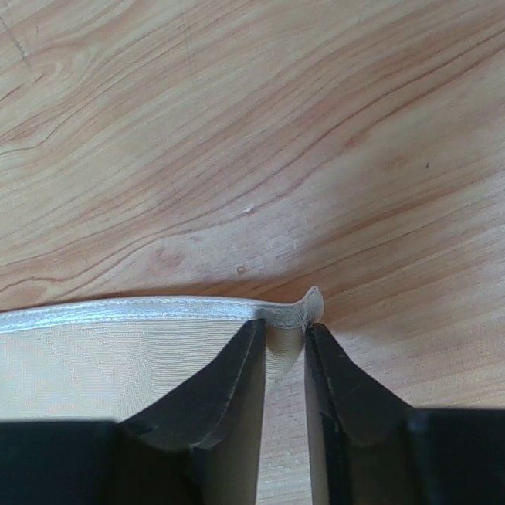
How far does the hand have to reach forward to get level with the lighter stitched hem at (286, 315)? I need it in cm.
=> about 0.8 centimetres
